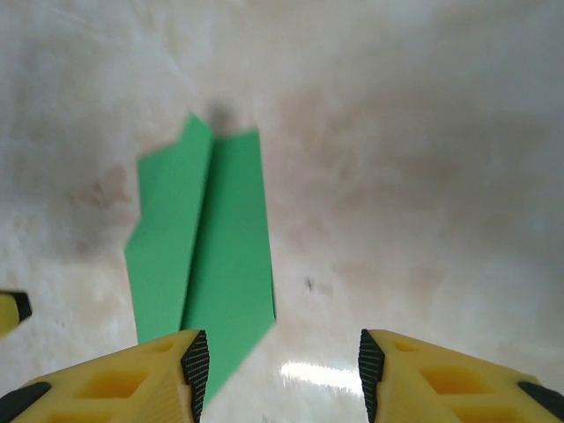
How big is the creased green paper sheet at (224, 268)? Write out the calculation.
Actual size ≈ 12.6 cm
Endpoints: (217, 140), (231, 373)
Size in the image = √((231 - 217)² + (373 - 140)²) = 233 px
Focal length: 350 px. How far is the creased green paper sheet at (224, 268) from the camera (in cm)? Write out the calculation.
Depth = focal length × actual size / size in the image = 350 × 12.6 / 233 = 18.9 cm
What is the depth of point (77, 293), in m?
0.265
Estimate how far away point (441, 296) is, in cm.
13.1
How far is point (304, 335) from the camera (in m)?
0.163
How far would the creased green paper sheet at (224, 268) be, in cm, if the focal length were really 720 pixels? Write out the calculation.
Depth = focal length × actual size / size in the image = 720 × 12.6 / 233 = 38.9 cm
